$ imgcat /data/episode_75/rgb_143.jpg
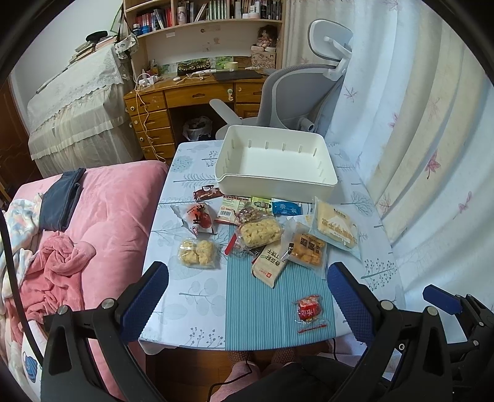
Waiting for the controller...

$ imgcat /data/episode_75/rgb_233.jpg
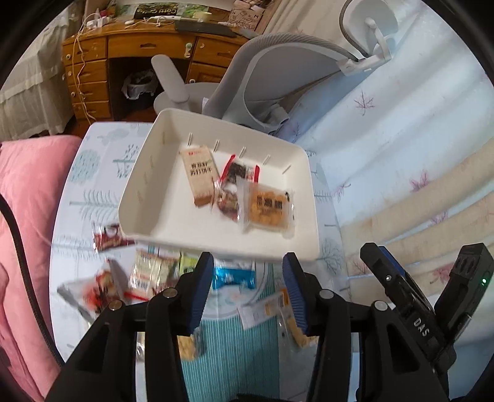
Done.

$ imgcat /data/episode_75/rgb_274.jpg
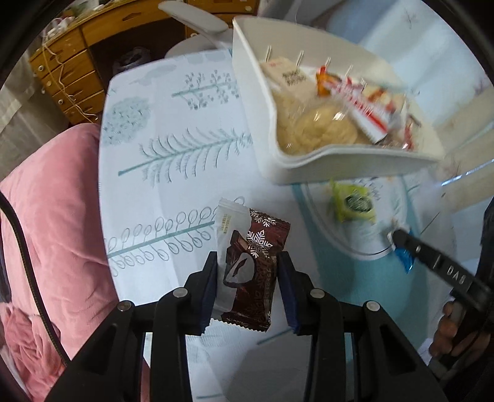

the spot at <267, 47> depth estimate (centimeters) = 22
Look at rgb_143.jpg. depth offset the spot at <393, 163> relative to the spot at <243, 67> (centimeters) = -89
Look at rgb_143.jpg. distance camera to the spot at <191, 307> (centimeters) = 35
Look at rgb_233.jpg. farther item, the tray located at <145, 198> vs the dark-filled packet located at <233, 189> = dark-filled packet
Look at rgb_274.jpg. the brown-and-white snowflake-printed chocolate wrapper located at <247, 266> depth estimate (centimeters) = 10
